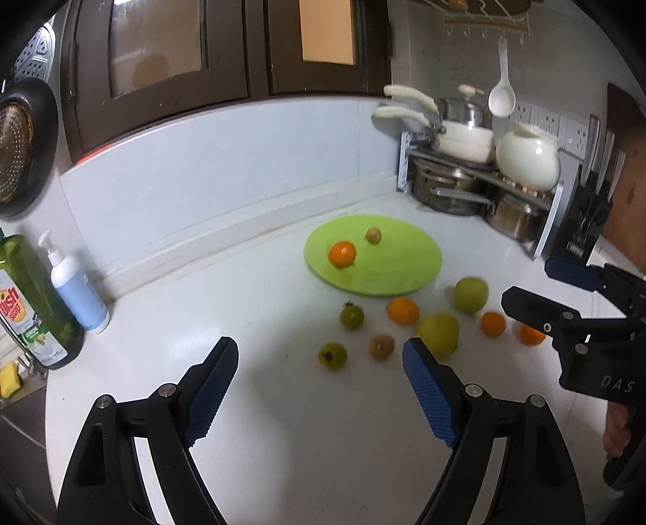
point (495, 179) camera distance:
37.7 centimetres
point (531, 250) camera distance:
39.3 centimetres
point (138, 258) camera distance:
34.8 centimetres
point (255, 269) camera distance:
38.4 centimetres
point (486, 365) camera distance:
22.5 centimetres
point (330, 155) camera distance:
47.3 centimetres
